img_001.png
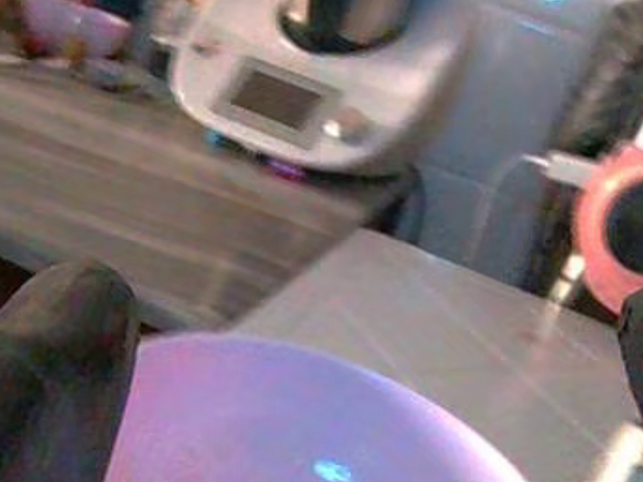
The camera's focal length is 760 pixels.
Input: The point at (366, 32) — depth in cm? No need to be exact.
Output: approximately 85cm
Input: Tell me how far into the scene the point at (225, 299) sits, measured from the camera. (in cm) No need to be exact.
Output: approximately 48cm
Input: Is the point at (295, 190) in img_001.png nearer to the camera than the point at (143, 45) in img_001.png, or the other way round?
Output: the point at (295, 190) in img_001.png
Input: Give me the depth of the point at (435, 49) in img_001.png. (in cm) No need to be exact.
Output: approximately 83cm
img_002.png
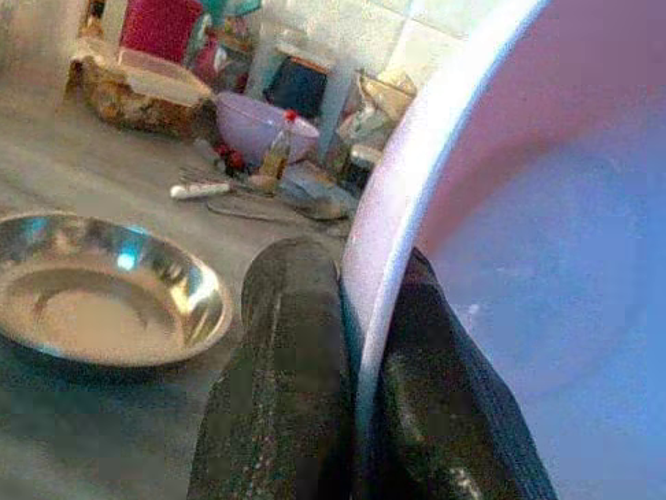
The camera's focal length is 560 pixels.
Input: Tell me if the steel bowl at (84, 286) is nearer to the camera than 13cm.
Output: nope
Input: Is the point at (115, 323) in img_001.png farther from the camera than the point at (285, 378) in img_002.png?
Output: yep
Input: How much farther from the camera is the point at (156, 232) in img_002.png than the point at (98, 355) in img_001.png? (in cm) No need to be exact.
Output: 35cm
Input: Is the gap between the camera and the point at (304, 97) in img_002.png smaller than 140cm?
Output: yep
